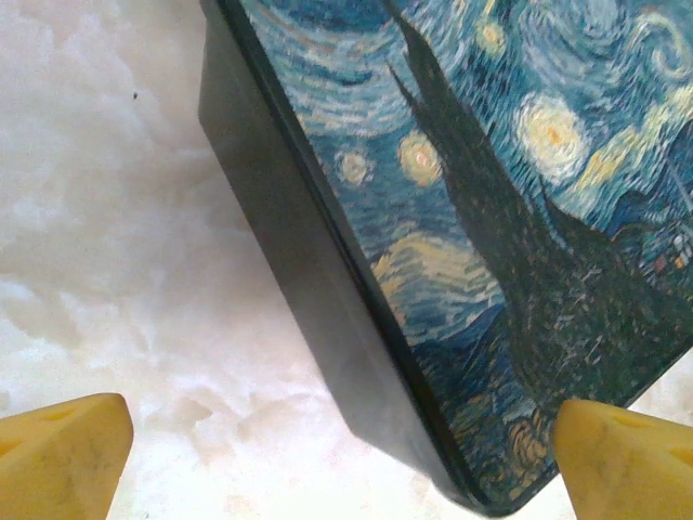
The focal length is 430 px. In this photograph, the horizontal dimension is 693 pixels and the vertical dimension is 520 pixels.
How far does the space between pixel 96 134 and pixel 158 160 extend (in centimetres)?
2.5

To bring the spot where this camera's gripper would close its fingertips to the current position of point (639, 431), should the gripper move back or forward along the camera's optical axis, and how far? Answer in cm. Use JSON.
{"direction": "back", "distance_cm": 1.9}

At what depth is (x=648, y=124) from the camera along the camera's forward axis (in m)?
0.160

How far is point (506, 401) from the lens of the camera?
0.392 ft

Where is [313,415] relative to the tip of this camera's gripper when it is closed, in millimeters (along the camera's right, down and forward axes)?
(-12, 32, 91)

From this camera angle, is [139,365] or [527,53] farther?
[139,365]

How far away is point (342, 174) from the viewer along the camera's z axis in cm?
11.2

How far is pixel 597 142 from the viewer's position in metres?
0.149

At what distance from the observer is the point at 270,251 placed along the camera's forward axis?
180mm

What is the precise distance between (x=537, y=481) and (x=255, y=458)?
0.353 ft

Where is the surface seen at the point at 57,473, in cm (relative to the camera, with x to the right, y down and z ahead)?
(-4.8, 3.6, 7.2)

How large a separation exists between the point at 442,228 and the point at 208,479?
0.436 ft

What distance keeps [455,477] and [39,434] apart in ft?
0.308

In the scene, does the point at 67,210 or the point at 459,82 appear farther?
the point at 67,210

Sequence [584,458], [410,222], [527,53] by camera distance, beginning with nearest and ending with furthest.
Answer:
[584,458]
[410,222]
[527,53]

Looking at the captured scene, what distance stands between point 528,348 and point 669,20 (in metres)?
0.159

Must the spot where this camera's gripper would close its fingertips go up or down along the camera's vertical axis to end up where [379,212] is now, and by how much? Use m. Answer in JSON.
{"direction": "up", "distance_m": 0.048}

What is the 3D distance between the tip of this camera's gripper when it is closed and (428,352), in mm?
32

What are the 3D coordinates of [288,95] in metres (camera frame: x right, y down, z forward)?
(-0.013, -0.044, 0.111)

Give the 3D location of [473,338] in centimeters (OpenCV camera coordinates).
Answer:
(3.7, 2.1, 11.9)

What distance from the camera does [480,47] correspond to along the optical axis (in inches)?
5.38

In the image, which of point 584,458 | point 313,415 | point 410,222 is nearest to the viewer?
point 584,458

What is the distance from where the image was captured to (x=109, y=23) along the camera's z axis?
0.181 m

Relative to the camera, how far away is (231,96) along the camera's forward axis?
0.142m

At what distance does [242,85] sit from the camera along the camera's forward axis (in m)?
0.117

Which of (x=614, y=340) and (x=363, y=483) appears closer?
(x=614, y=340)

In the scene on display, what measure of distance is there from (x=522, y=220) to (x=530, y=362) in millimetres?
43
